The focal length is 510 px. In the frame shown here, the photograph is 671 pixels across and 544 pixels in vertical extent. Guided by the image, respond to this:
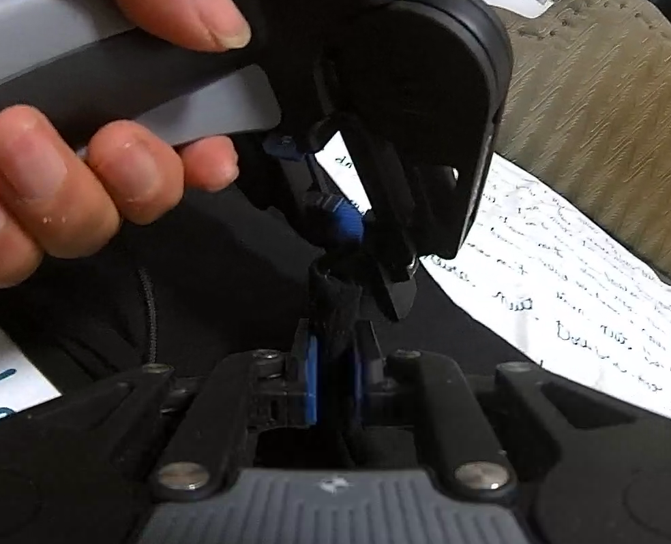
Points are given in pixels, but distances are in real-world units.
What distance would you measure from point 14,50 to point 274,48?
61mm

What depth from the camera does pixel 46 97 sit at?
0.285 feet

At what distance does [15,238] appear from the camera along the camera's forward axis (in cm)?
9.0

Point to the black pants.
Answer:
(226, 293)

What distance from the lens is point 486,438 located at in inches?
2.70

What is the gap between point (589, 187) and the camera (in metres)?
1.059

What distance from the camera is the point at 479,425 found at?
0.072 m

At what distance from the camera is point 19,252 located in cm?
9.2

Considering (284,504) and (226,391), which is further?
(226,391)

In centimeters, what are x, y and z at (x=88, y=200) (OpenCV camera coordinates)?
(-5.1, -1.4, 9.6)

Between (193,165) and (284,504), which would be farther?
(193,165)

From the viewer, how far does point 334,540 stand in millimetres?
51

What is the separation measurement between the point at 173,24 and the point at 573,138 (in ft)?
3.675

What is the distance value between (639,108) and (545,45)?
10.48 inches

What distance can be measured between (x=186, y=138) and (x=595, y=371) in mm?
287

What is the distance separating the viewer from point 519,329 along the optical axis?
288mm

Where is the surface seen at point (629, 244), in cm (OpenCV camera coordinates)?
(71.2, -5.2, 108.6)

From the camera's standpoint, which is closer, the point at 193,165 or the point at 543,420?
the point at 543,420
